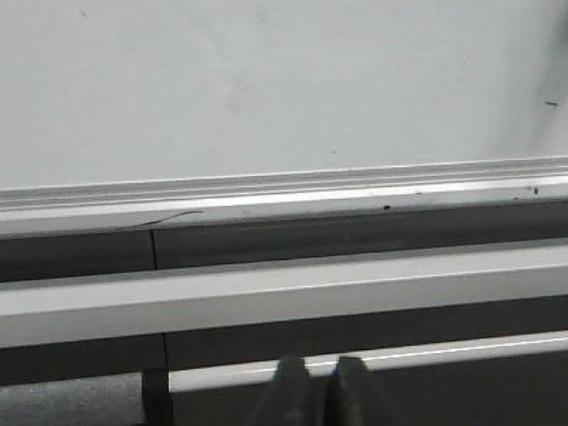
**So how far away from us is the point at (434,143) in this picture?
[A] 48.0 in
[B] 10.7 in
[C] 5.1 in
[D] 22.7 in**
B

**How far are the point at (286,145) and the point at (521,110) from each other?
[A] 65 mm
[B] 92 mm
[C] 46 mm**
B

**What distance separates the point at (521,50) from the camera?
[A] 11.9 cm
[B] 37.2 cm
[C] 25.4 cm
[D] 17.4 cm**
C

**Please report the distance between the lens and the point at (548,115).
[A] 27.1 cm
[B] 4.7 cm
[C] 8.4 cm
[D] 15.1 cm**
A

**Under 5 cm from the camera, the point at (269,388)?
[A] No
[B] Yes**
A

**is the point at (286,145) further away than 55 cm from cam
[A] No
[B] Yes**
A

